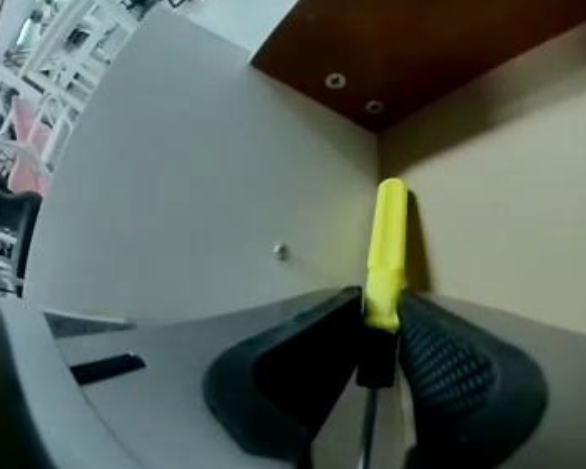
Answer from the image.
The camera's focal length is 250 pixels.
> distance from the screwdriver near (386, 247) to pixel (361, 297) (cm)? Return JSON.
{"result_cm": 2.5}
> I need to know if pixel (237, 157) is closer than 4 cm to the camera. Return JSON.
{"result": false}
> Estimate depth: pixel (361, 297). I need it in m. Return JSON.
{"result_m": 0.111}
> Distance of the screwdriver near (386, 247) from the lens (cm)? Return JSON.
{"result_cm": 11.3}
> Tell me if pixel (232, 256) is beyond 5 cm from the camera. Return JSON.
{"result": true}
